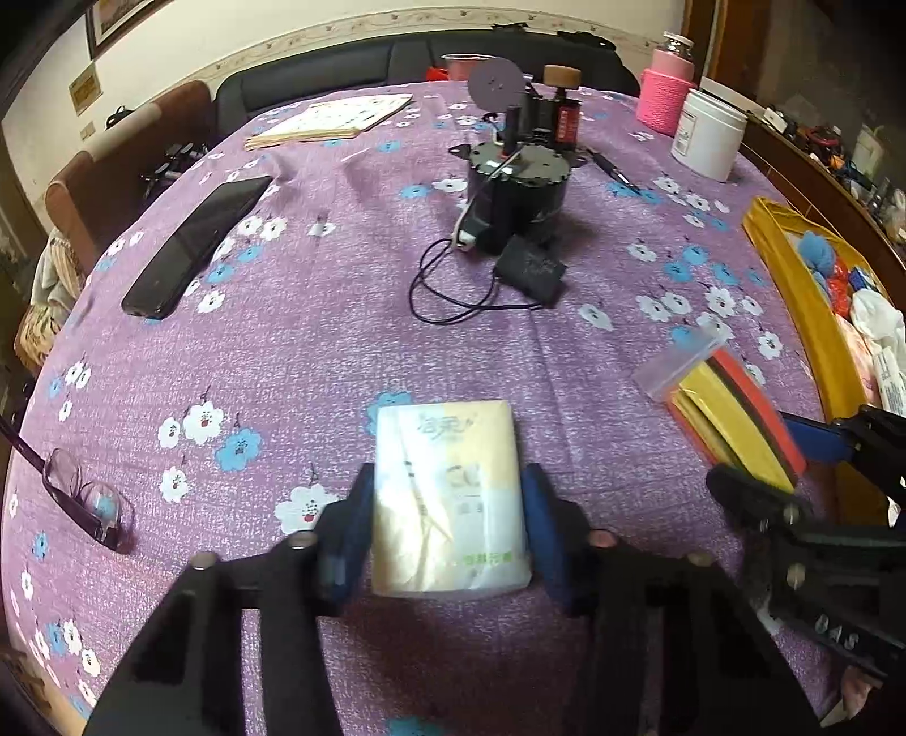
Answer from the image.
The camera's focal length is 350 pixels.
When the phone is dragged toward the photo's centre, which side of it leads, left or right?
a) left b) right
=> b
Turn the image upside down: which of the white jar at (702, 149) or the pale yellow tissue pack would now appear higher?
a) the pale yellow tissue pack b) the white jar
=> a
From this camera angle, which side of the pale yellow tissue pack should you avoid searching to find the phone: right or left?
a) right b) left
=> a
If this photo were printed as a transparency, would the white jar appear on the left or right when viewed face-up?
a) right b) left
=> a
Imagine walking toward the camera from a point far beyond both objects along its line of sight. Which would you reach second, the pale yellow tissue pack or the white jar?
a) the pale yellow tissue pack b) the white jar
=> a
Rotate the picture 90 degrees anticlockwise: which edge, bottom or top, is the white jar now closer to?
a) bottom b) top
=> b
